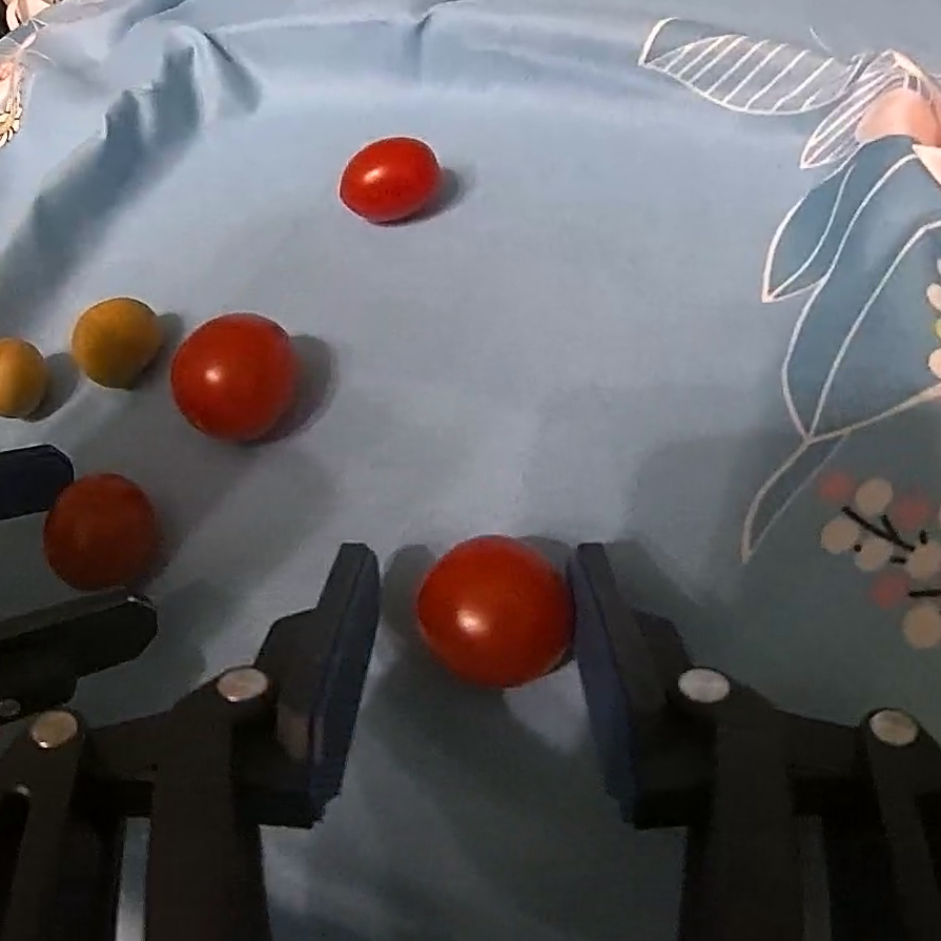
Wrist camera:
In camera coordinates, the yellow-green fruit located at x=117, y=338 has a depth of 0.157 meters.
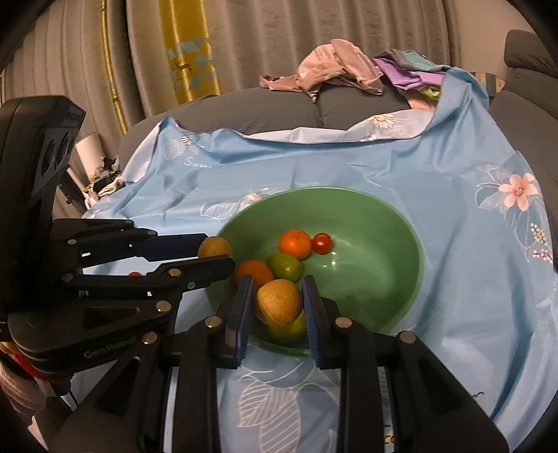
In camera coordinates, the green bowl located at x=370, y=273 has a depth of 0.235 meters.
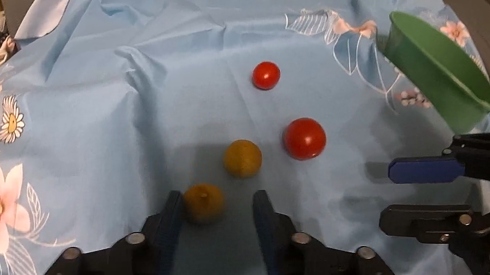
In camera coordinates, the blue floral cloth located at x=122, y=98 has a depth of 0.163 meters.
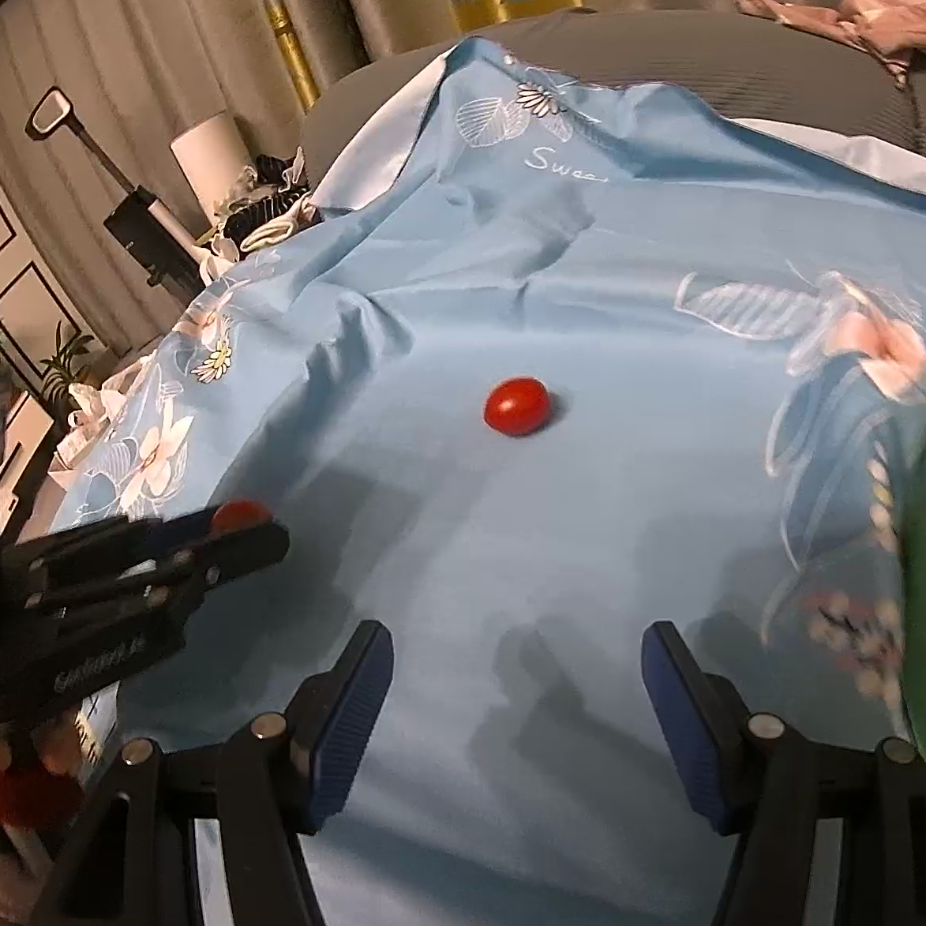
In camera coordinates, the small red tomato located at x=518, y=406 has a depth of 0.209 meters.
